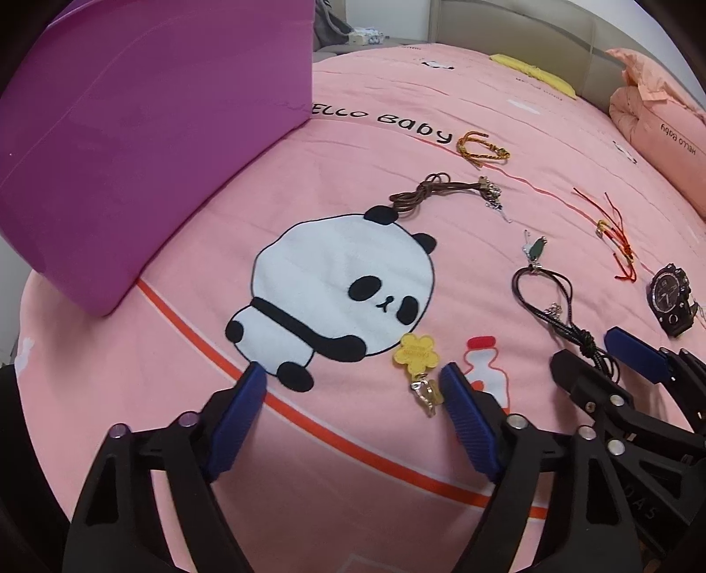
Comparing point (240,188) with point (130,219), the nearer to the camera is point (130,219).
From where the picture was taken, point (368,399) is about 0.105 m away.
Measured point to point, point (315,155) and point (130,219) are 0.154 m apart.
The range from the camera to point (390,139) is 0.220 m.
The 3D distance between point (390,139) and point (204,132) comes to 0.162 m.
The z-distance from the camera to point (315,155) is 0.206 m.
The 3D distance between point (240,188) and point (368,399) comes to 0.174 m.
